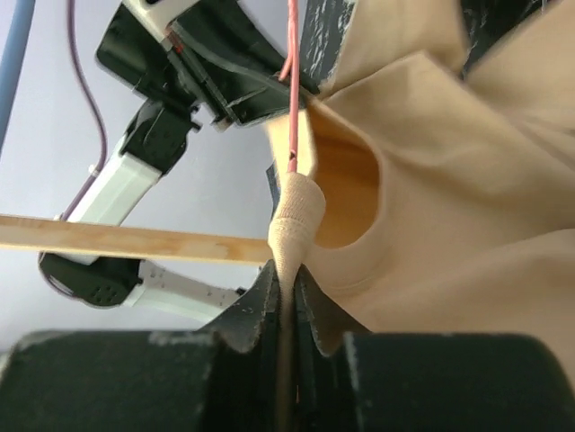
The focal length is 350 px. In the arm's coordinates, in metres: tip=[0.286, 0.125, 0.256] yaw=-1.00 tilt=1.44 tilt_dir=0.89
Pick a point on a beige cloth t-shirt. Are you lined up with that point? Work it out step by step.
Beige cloth t-shirt: at (444, 175)
Spot straight below the gripper: (531, 287)
Offset right in the picture ≈ -0.055 m
Offset up in the picture ≈ 0.103 m
Picture right, in the arm's axes = (cos(yaw), sin(yaw)) = (cos(-1.00), sin(-1.00)) = (0.540, -0.841)
Picture up, in the arm's axes = (-sin(yaw), cos(yaw)) = (0.841, 0.540)
Move = offset right × picture right + offset up × picture up = -0.055 × (0.540, -0.841) + 0.103 × (0.841, 0.540) = (0.057, 0.102) m
New position = tip + move = (0.286, 0.125) + (0.057, 0.102) = (0.343, 0.227) m
Length of the move = √(0.057² + 0.102²) = 0.117 m
Lined up (within 0.02 m)? 0.117 ≥ 0.02, so no
